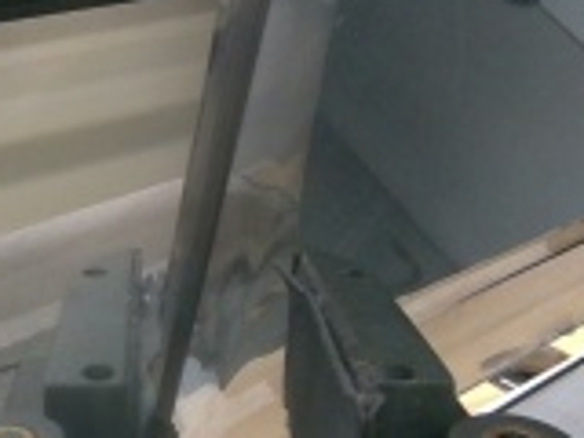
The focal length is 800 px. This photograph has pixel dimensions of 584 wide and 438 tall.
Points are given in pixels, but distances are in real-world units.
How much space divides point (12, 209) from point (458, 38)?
1385 mm

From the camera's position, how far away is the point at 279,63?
3.62 inches

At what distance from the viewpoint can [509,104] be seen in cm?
15.0

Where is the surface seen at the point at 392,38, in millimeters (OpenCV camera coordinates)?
(12, -23, 108)

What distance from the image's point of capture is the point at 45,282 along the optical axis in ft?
5.69

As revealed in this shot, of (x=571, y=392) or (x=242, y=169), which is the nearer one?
(x=242, y=169)

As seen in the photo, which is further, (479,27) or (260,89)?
(479,27)

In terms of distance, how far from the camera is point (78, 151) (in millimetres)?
1454

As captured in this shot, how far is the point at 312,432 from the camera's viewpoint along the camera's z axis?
3.69 inches

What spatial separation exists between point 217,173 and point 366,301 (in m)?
0.02

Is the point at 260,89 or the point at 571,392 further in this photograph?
the point at 571,392

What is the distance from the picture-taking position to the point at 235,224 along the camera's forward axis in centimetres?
9.6

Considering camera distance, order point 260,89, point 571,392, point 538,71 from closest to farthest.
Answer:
point 260,89
point 538,71
point 571,392

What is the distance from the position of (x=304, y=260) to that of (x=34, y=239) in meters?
1.89

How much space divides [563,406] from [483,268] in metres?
0.04

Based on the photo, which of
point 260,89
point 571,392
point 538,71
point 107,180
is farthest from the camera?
point 107,180

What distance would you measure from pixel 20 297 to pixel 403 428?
171.9cm

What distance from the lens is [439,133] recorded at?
0.443 ft

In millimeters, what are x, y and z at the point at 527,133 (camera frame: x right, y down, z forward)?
(44, -16, 164)

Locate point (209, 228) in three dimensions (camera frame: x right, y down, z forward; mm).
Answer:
(-10, 1, 93)

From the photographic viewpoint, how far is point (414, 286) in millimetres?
156

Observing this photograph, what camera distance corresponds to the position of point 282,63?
0.09 m

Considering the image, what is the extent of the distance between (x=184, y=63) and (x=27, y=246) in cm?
64.3
